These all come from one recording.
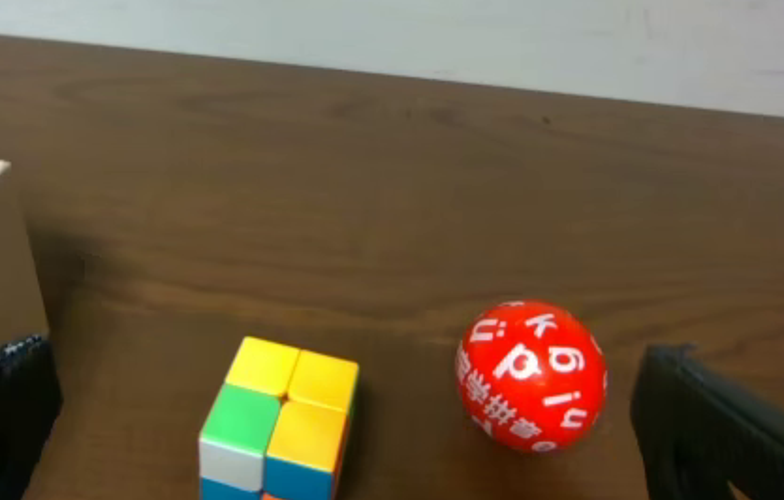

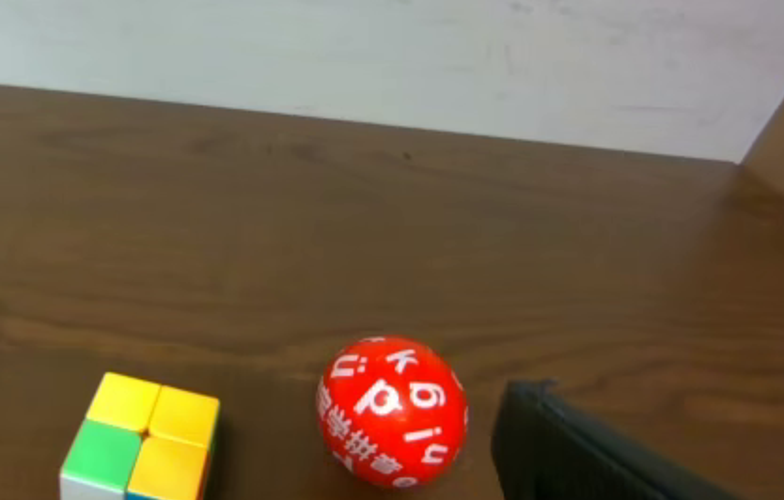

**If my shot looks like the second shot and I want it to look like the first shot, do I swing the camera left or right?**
left

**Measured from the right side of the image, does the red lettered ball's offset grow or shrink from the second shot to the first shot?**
shrink

